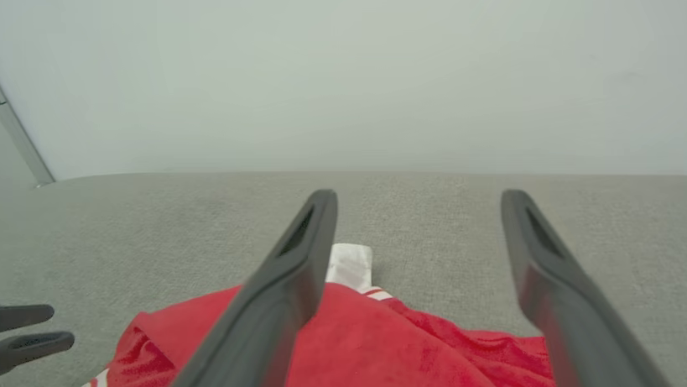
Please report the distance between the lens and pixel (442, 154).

26.3in

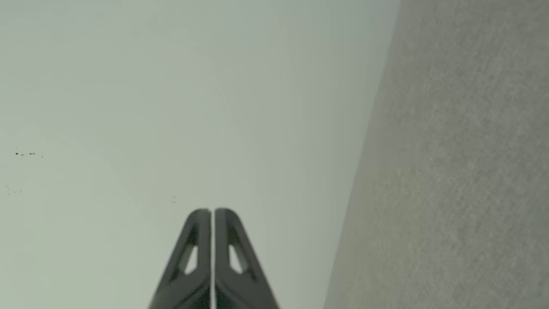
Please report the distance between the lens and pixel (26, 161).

25.4in

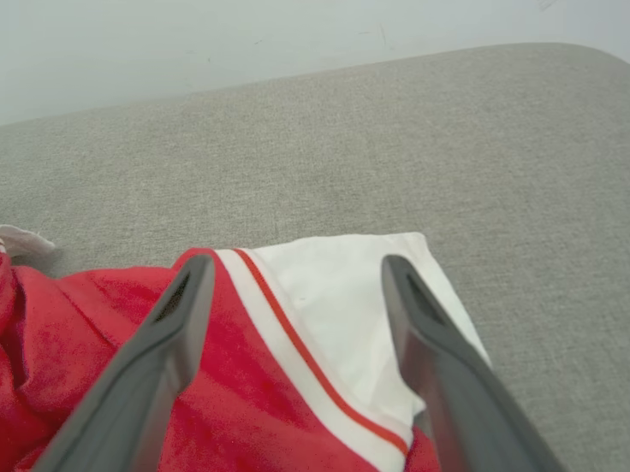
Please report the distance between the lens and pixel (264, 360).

5.9in

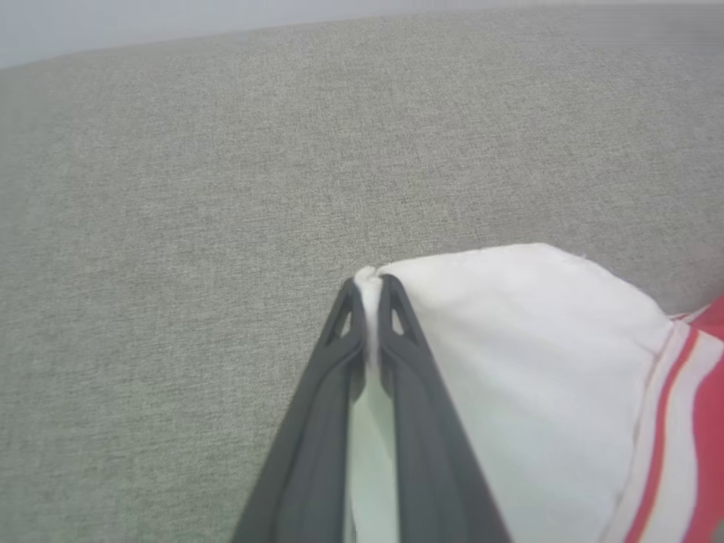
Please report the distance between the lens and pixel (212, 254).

7.5in

